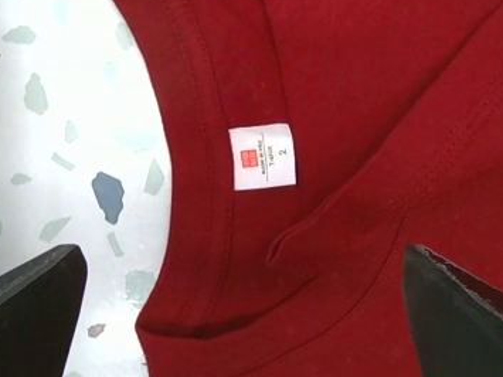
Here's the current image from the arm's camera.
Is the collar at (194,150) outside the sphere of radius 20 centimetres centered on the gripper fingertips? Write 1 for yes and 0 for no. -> 0
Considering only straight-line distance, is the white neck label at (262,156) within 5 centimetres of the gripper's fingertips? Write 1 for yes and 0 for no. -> 0
